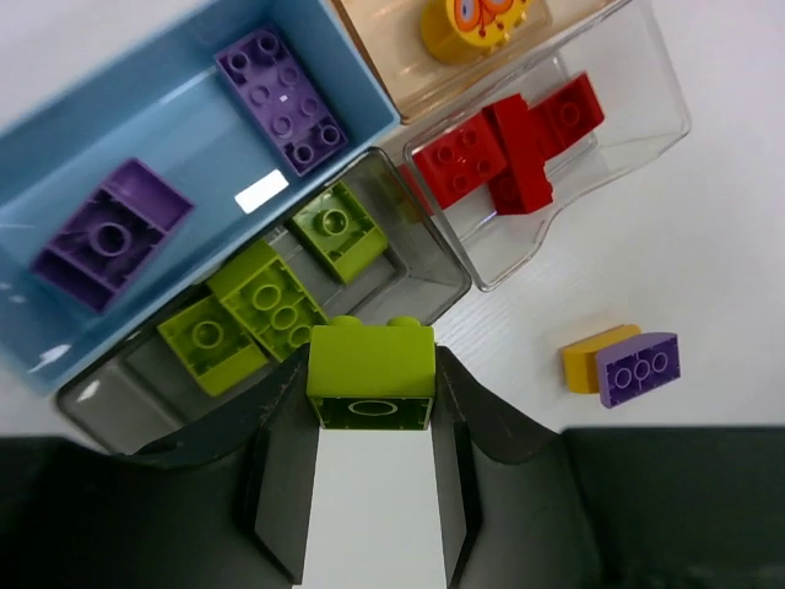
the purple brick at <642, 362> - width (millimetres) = 37
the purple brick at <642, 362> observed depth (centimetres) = 31
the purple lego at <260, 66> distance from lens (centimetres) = 22
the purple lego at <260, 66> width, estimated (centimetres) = 3
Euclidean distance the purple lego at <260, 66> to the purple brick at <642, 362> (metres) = 0.28
